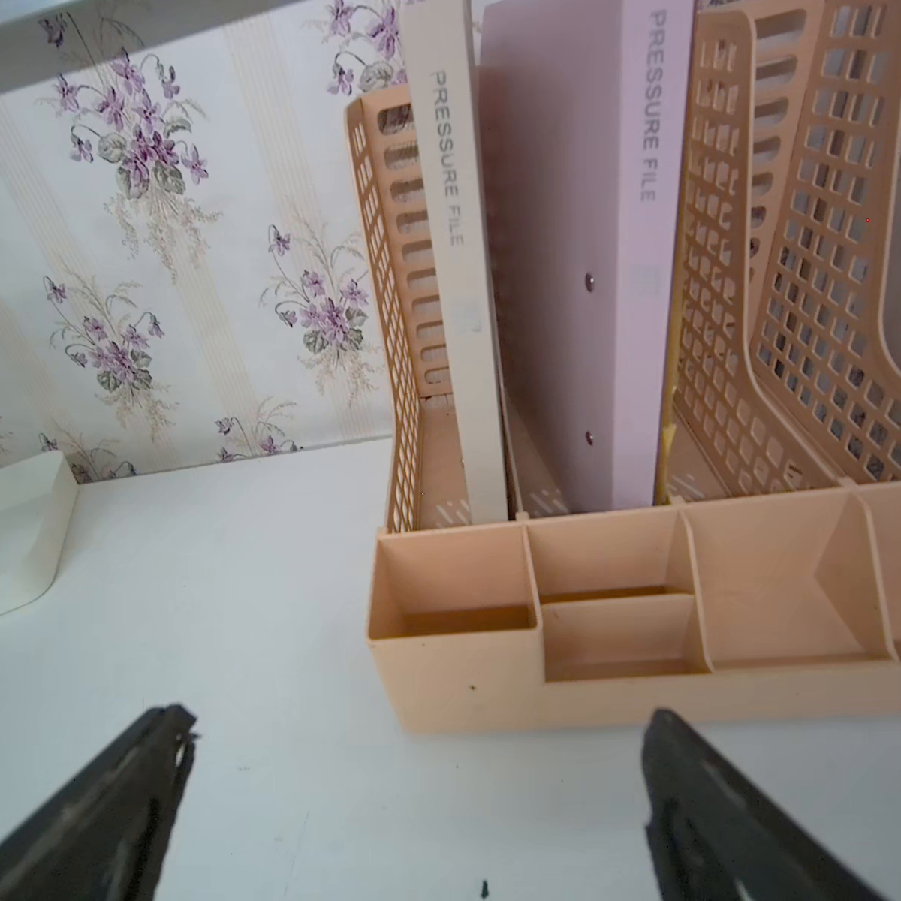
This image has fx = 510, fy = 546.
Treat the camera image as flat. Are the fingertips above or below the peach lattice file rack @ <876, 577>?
Below.
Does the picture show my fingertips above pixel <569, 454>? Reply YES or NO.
NO.
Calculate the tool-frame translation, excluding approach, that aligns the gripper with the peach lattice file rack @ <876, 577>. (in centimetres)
22.3 centimetres to the right; 6.9 centimetres down.
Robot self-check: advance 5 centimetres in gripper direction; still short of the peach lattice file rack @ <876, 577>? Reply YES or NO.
YES.
